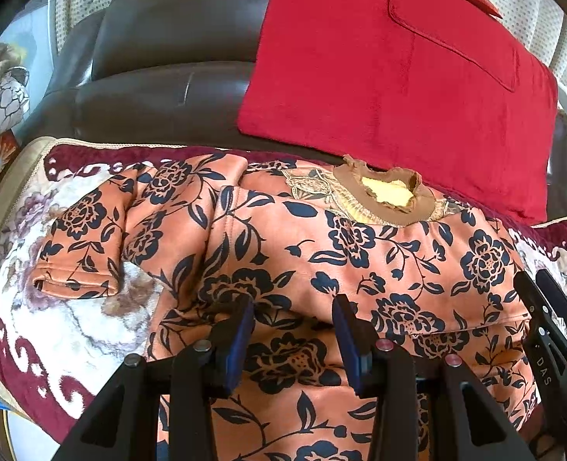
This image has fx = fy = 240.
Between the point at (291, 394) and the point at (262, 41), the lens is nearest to the point at (291, 394).
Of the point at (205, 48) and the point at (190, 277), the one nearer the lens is the point at (190, 277).
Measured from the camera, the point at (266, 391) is 145mm away.
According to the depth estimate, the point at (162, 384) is 61mm from the camera.
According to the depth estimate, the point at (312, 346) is 155mm from the camera.
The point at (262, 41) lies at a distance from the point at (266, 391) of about 478mm.
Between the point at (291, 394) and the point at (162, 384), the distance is 121mm.
